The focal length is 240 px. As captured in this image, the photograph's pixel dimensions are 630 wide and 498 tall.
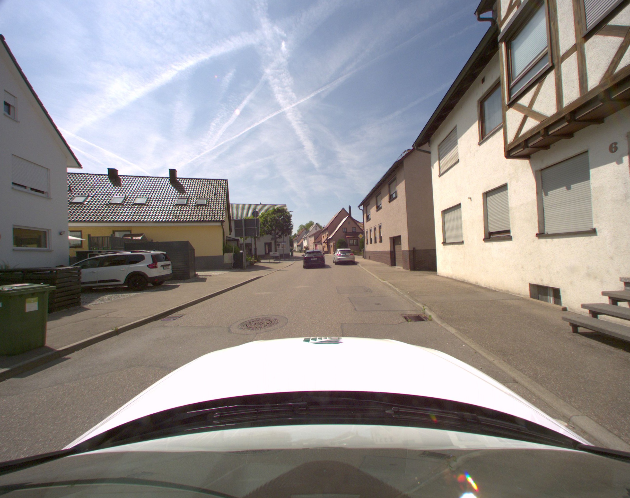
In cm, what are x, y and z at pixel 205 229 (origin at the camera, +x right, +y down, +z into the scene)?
(-926, -143, 1917)

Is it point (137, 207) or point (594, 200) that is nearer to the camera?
point (594, 200)

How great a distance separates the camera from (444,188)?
9811 millimetres

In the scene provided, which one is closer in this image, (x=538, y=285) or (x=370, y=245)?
(x=538, y=285)

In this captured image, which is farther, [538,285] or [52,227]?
[52,227]

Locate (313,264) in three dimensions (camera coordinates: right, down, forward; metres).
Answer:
(-0.42, 1.24, 17.96)

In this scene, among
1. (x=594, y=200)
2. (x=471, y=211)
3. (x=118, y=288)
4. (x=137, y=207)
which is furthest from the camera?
(x=137, y=207)

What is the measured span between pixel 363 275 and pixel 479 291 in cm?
645

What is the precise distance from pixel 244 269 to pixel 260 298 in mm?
12092

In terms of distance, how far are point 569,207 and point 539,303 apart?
205cm

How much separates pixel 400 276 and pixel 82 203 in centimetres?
2283

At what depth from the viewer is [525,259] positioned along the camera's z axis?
5.58 m

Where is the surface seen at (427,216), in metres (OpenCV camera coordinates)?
(6.44, -1.86, 14.10)

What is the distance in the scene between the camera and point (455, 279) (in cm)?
886

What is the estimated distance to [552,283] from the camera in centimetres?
487

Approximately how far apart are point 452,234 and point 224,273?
13.5m

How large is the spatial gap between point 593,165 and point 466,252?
15.0ft

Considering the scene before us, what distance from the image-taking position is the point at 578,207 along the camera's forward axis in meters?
4.35

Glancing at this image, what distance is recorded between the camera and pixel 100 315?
616 centimetres

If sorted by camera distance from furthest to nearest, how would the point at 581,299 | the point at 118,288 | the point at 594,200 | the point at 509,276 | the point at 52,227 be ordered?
the point at 52,227 > the point at 118,288 > the point at 509,276 > the point at 581,299 > the point at 594,200

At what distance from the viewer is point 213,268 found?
18918mm

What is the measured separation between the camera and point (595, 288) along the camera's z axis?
403 centimetres

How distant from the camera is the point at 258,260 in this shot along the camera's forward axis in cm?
2977
